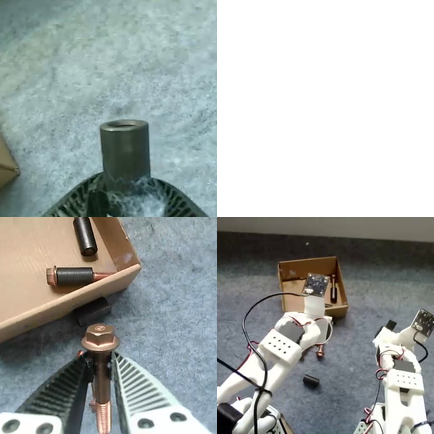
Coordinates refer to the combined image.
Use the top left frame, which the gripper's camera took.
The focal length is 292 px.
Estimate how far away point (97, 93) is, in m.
0.21
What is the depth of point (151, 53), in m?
0.20
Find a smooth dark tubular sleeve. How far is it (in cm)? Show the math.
Location: (123, 147)
Edge pixels: (123, 120), (128, 196)
Size in pixels = √((128 − 123)² + (196 − 120)²) = 76 px
Actual size ≈ 2.7 cm
Depth = focal length × actual size ÷ size in pixels = 292 × 2.7 ÷ 76 = 10.4 cm
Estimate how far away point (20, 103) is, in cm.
22.6
